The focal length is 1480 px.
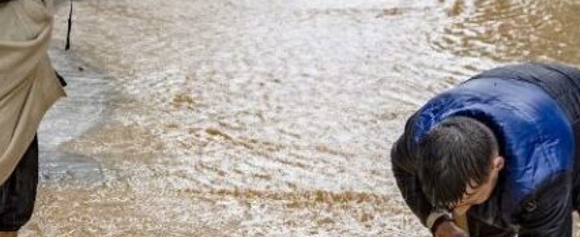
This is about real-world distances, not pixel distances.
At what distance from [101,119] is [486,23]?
4.57 meters

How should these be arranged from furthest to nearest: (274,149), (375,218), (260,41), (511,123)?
(260,41), (274,149), (375,218), (511,123)

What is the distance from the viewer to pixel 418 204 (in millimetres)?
3583

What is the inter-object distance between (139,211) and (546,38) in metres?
5.39

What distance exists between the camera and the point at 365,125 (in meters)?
7.72

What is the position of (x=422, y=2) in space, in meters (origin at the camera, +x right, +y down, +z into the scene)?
(1.15, -1.01, 12.76)

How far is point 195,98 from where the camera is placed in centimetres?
836

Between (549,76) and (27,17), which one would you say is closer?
(549,76)

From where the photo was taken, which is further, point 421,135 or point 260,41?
point 260,41

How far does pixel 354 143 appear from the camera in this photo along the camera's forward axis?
24.0 feet

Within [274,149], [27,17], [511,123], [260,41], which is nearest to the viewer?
[511,123]

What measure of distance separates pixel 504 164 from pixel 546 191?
147mm

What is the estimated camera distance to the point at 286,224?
19.5 feet

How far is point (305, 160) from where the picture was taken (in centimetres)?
698

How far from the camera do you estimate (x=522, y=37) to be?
1081 centimetres

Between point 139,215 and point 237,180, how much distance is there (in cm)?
69

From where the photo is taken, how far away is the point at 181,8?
12.0 metres

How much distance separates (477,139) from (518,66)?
0.69 m

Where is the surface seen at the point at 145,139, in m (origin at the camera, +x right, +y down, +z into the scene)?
(-0.71, 0.10, 7.33)

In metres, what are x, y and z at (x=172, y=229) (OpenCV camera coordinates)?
(-0.46, 0.44, 5.87)

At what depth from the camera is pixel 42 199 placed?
20.5 ft

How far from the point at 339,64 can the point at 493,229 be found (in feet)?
18.7
